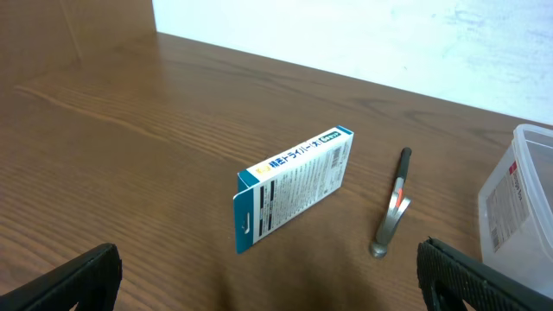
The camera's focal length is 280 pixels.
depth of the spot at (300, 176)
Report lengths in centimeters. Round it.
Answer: 26 centimeters.
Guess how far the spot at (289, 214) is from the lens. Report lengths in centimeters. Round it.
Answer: 29 centimeters.
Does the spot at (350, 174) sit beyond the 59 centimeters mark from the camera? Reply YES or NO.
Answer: NO.
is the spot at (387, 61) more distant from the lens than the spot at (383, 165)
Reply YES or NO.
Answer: YES.
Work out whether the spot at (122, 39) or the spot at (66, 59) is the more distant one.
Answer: The spot at (122, 39).
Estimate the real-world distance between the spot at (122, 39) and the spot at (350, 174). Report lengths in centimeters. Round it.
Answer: 58 centimeters.
